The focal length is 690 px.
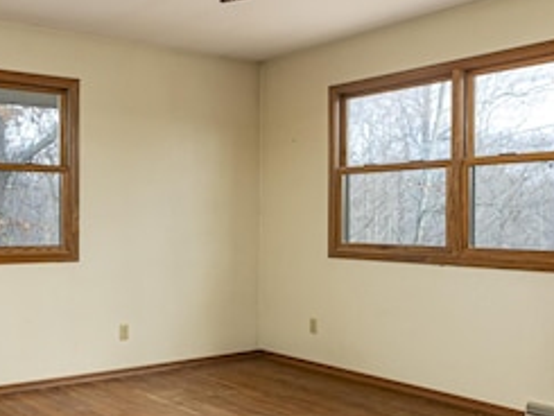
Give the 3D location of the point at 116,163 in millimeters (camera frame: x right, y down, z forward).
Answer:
(-1236, -339, 5166)

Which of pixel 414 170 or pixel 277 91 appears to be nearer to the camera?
pixel 414 170

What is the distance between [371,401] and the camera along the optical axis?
4.80 meters

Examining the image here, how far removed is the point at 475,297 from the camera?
4.80 meters

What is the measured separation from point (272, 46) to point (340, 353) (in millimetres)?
2460

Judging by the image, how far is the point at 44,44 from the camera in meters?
4.76

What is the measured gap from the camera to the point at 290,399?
4.69m

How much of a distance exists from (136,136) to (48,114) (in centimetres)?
76

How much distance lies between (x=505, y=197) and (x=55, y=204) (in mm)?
2953

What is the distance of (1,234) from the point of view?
448cm

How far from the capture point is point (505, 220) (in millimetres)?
4748

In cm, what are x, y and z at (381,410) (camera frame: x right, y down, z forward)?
(63, 131, 457)

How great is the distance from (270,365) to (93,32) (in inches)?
118

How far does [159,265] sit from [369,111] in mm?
1964

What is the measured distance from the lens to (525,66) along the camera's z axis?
4.71 m

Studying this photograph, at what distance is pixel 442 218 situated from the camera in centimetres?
507

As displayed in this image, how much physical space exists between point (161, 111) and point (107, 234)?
43.5 inches

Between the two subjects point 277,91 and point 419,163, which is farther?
point 277,91

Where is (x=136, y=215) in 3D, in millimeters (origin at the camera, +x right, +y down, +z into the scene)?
(-1103, 60, 5273)

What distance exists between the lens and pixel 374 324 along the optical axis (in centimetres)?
532
